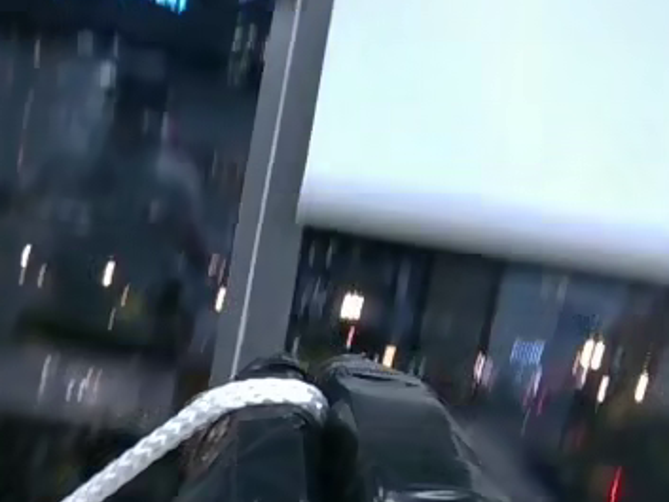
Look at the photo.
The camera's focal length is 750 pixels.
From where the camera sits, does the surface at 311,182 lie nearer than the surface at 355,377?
No
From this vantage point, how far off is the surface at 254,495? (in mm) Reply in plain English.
Approximately 61 millimetres.
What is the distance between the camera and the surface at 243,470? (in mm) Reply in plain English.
I'd say 64 millimetres.
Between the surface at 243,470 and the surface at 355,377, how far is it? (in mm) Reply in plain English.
~22 millimetres
